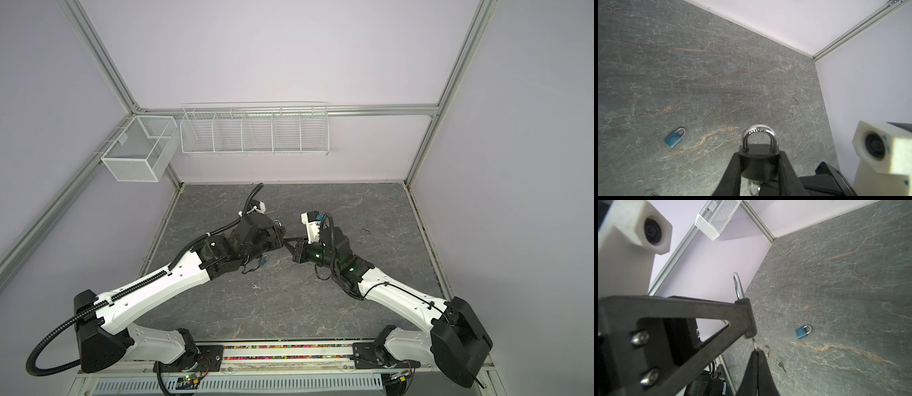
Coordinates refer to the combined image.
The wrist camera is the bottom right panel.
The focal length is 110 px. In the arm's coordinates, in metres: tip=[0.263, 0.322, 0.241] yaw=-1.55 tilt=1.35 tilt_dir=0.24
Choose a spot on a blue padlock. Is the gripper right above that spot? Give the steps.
Blue padlock: at (803, 331)
Spot straight below the gripper: (755, 357)
Gap right in the picture ≈ -0.033 m (measured parallel to the ground, though from here the point appears right of the landing spot)
Gap up in the picture ≈ 0.113 m
Picture right, in the arm's axes = (cos(yaw), sin(yaw)) = (cos(-1.55), sin(-1.55)) = (0.021, -1.000)
Picture up, in the arm's axes = (-sin(yaw), cos(yaw)) = (1.000, 0.021)
Move = gap right × picture right + gap up × picture up = -0.033 × (0.021, -1.000) + 0.113 × (1.000, 0.021) = (0.112, 0.035) m
Goal = tip + move = (0.263, 0.322) + (0.112, 0.035) = (0.375, 0.357) m
Length of the move = √(0.112² + 0.035²) = 0.117 m
Lined up (within 0.02 m)? 0.117 ≥ 0.02, so no
